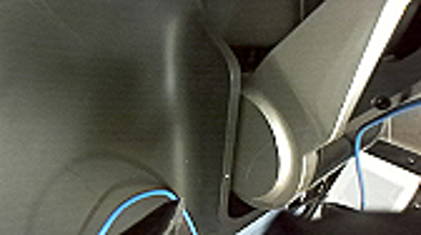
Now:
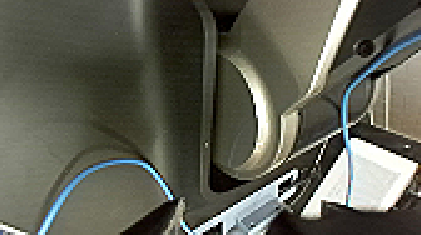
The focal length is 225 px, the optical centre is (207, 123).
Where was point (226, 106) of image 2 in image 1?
[248, 141]
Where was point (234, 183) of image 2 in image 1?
[248, 209]
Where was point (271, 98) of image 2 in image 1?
[294, 139]
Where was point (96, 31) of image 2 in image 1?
[131, 75]
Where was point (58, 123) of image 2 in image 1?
[94, 160]
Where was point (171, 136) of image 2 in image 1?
[193, 166]
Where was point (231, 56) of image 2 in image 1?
[254, 96]
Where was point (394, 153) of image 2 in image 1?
[398, 167]
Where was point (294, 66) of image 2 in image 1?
[316, 113]
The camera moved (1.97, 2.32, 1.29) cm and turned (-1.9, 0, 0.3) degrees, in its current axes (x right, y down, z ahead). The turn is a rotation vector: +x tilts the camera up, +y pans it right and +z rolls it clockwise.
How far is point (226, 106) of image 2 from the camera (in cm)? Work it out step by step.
Match in image 1: (248, 141)
Lens distortion: small
With the camera's turn undone = (248, 141) rotated by (1.9, 0, -0.3) degrees = (248, 133)
Shift in y = 133 - 106 = 27 px
Pixels from centre = 133 - 123 = 10 px
Depth = (focal length * move down - pixels from centre * move ahead) / shift = (225 * 2.32 - 10 * 1.29) / 27 = (522 - 12.9) / 27 = 509.1 / 27 = 18.9 cm
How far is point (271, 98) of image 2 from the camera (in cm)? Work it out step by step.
Match in image 1: (294, 139)
Lens distortion: small
With the camera's turn undone = (294, 139) rotated by (1.9, 0, -0.3) degrees = (294, 131)
Shift in y = 131 - 98 = 33 px
Pixels from centre = 131 - 123 = 8 px
Depth = (focal length * move down - pixels from centre * move ahead) / shift = (225 * 2.32 - 8 * 1.29) / 33 = (522 - 10.32) / 33 = 511.68 / 33 = 15.5 cm
